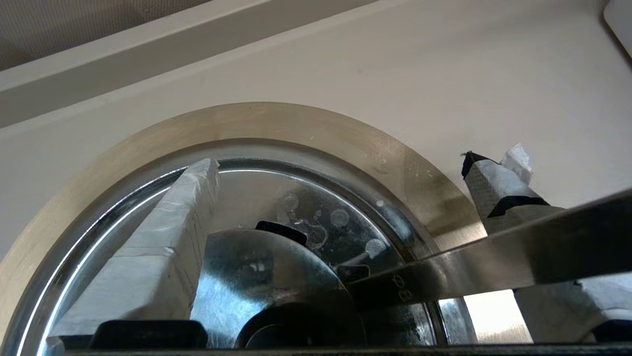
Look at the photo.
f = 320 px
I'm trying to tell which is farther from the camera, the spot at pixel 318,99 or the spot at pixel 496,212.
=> That's the spot at pixel 318,99.
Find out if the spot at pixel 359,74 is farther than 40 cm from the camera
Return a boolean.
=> false
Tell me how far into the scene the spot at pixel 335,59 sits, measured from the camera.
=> Approximately 20.5 cm.
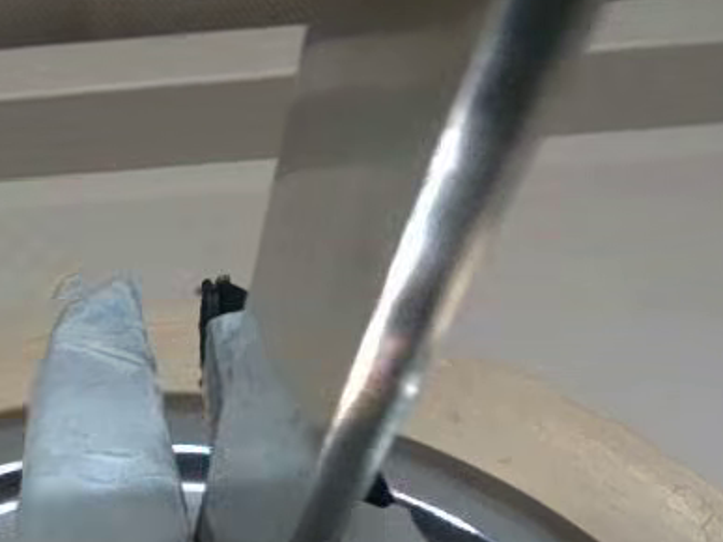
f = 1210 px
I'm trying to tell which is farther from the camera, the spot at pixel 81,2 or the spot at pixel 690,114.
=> That's the spot at pixel 690,114.
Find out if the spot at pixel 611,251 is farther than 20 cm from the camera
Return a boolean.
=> true
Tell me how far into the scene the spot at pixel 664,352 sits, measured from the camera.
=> Approximately 27.5 cm.
